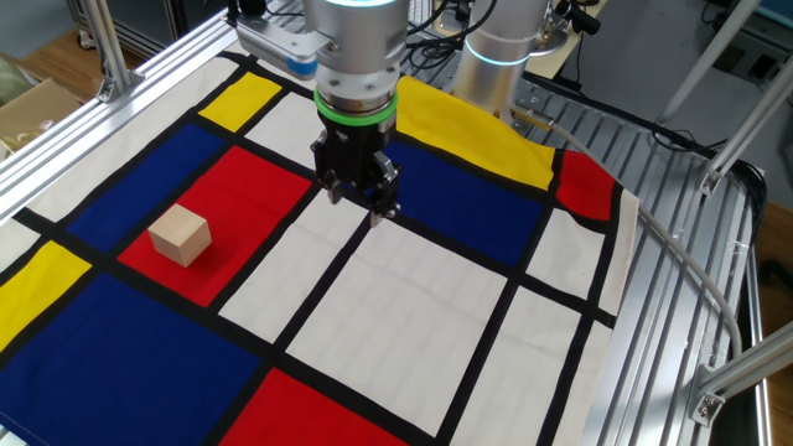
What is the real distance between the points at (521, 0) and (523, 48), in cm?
10.0
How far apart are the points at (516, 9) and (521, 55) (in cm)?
9.8
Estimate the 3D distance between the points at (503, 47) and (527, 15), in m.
0.069
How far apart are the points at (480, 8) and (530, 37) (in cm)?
10.4
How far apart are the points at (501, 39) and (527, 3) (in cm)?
7.6
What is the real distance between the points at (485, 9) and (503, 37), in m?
0.058
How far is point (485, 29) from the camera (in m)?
0.980
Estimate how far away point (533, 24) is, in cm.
96.3
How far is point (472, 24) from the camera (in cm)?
100.9
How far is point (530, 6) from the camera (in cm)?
92.9
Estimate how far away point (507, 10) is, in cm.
93.7
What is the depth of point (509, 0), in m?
0.925
